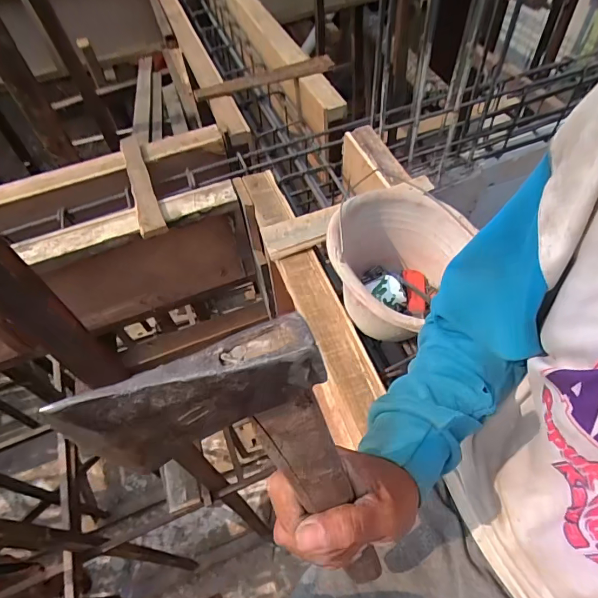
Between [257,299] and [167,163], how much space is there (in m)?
0.436

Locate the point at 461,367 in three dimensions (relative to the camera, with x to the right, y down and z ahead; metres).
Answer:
(0.143, 0.060, 0.366)

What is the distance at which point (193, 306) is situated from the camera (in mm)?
1180

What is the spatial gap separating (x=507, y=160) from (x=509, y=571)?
132.2cm

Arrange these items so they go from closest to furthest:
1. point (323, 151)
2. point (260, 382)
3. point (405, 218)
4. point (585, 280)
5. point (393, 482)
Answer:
point (260, 382), point (585, 280), point (393, 482), point (405, 218), point (323, 151)

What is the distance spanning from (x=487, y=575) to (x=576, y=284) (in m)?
0.315

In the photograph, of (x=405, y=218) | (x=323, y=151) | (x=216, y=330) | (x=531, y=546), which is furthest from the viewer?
(x=216, y=330)

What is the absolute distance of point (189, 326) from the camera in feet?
3.947

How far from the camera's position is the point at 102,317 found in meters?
1.103

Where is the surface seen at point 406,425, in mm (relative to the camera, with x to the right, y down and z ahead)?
(85, 101, 330)

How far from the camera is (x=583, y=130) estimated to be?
0.760 feet

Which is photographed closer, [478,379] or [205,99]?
[478,379]

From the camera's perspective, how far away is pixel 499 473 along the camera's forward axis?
40.1 centimetres

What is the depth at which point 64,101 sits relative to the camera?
1721 millimetres

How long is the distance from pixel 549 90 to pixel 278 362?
4.935ft

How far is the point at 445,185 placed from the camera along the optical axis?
1322 millimetres

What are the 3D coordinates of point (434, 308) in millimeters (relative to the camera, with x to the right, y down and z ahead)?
(127, 9, 390)

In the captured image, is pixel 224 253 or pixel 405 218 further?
pixel 224 253

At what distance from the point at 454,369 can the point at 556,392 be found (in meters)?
0.085

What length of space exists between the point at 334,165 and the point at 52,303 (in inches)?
30.94

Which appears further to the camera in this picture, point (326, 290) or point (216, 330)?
point (216, 330)

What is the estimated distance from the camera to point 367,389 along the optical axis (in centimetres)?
64.9

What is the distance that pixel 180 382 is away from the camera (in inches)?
5.97
